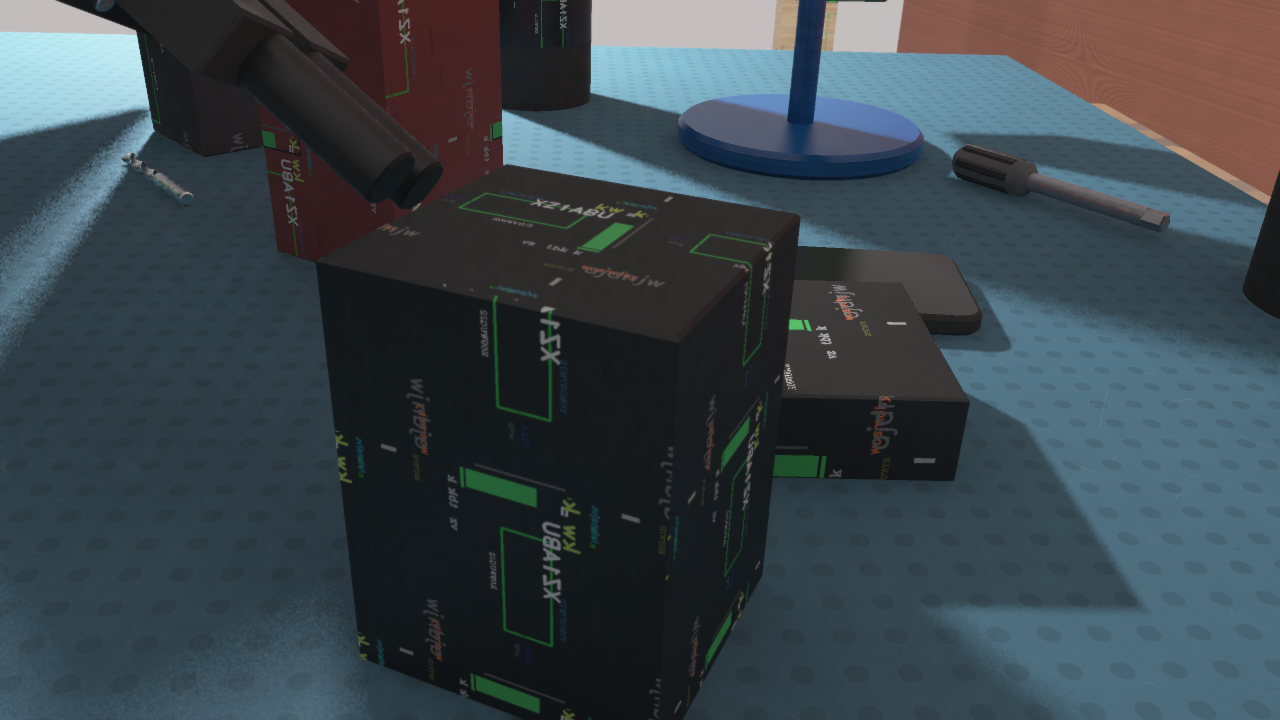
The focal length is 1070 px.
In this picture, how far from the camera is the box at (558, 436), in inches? 7.6
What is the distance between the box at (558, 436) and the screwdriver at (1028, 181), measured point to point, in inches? 17.0
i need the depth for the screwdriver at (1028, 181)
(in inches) 21.7
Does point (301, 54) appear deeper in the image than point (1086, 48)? no
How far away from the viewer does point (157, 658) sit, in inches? 9.5
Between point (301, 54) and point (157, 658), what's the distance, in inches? 5.5
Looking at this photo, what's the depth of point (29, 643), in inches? 9.6
